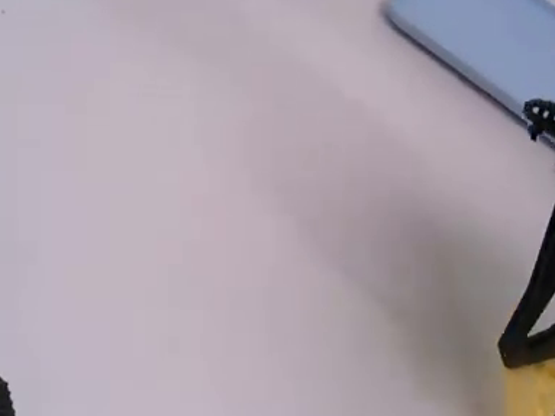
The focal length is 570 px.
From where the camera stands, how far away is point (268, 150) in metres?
0.347

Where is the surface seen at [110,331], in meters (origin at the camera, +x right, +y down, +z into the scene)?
(-0.071, 0.052, 0.243)

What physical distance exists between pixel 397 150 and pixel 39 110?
23.1 centimetres

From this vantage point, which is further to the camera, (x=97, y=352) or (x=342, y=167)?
(x=342, y=167)

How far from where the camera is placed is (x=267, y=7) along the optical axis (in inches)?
17.64

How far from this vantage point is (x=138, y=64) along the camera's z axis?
0.352 m

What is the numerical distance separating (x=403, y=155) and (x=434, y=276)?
0.098 meters

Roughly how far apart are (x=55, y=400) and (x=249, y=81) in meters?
0.238

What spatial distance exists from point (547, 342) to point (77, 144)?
0.246 m

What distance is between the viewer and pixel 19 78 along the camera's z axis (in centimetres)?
31.0

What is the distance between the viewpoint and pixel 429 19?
1.761 ft

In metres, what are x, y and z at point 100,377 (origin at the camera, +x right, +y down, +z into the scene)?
(-0.071, 0.068, 0.229)

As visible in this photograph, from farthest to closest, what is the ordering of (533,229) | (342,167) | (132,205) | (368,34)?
(368,34)
(533,229)
(342,167)
(132,205)

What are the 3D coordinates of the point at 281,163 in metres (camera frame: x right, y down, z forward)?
(0.003, -0.027, 0.345)

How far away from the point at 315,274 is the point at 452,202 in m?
0.134

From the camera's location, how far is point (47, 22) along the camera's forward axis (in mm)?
346

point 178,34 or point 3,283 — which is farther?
point 178,34

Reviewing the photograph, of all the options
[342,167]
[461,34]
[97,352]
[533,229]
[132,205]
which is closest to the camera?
[97,352]

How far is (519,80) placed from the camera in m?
0.528

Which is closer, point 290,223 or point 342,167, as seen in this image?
point 290,223

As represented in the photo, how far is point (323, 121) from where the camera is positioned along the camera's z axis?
0.385 meters

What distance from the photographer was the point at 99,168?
0.292 metres

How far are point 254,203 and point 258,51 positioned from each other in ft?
0.471
